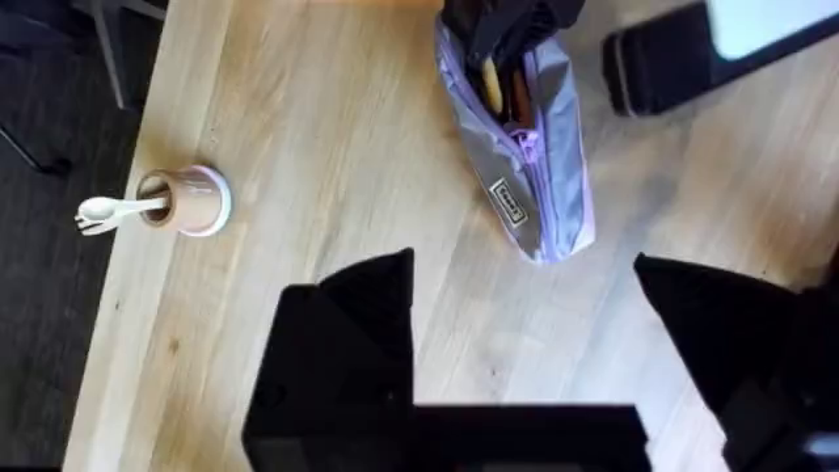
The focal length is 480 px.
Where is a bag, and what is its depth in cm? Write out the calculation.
Position in the image: (528, 161)
Edges: (467, 150), (579, 111)
Span in the image = √((579 - 467)² + (150 - 111)²) = 119 px
True span ≈ 9.0 cm
Depth = focal length × true span / span in the image = 480 × 9.0 / 119 = 36.3 cm
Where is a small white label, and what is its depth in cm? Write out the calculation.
Position in the image: (517, 215)
Edges: (496, 183), (521, 223)
Span in the image = √((521 - 496)² + (223 - 183)²) = 47 px
True span ≈ 3.8 cm
Depth = focal length × true span / span in the image = 480 × 3.8 / 47 = 38.8 cm
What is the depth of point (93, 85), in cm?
151.5
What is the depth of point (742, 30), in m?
0.18
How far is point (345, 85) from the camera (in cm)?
49.6
